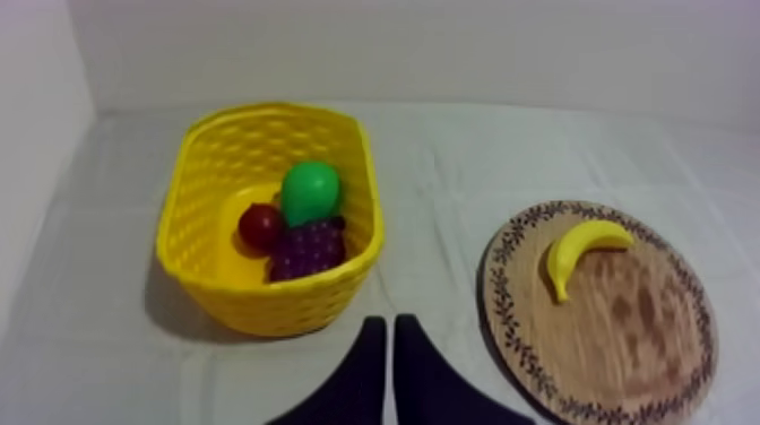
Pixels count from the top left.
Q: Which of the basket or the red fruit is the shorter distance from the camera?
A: basket
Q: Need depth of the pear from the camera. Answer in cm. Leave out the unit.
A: 42
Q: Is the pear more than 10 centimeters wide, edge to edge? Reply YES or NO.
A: NO
